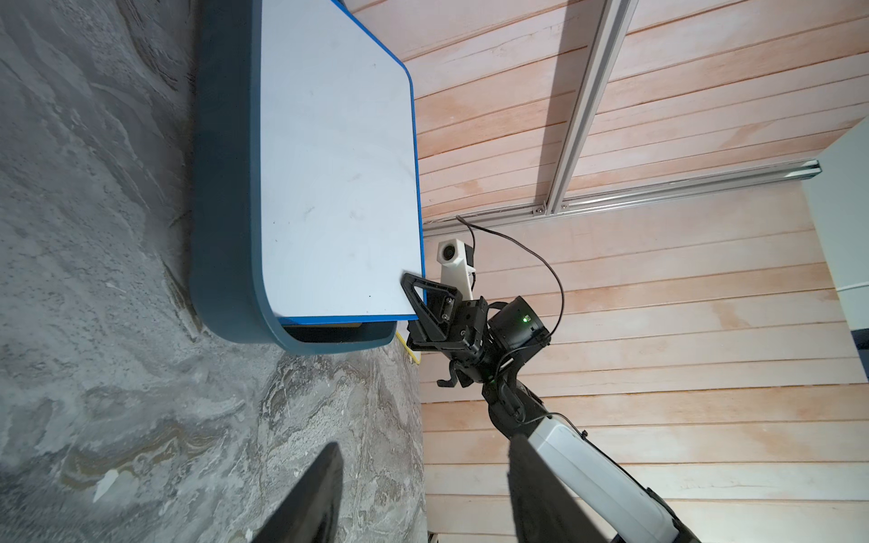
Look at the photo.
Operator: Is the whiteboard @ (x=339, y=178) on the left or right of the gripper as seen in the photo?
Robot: Going by the photo, left.
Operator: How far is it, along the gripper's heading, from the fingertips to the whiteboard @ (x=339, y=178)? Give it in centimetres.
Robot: Estimated 20.3 centimetres.
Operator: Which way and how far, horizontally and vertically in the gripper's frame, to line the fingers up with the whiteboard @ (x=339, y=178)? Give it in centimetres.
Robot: Move 7.3 centimetres to the left and 4.2 centimetres up.
